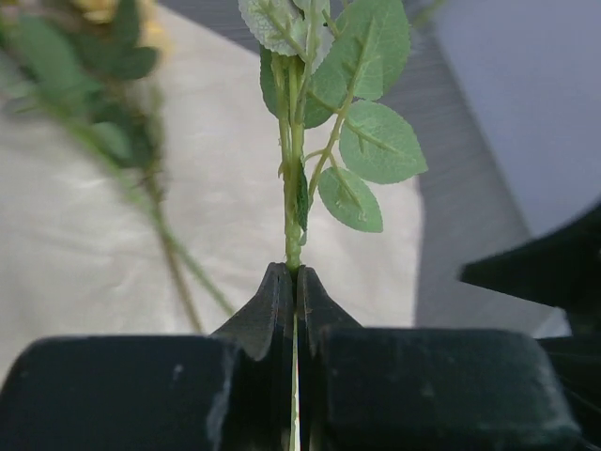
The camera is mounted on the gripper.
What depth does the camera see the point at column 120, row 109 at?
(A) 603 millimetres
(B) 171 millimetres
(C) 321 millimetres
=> (C) 321 millimetres
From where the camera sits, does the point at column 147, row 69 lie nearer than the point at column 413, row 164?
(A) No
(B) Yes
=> (A) No
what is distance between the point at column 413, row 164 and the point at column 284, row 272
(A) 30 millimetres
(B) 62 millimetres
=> (B) 62 millimetres
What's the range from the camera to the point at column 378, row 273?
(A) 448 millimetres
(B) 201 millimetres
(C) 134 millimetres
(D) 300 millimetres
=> (A) 448 millimetres
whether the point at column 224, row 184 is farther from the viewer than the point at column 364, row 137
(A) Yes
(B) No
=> (A) Yes
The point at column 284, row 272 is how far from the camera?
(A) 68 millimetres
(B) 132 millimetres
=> (B) 132 millimetres
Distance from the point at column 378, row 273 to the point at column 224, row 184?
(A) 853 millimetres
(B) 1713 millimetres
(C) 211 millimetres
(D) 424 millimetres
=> (C) 211 millimetres
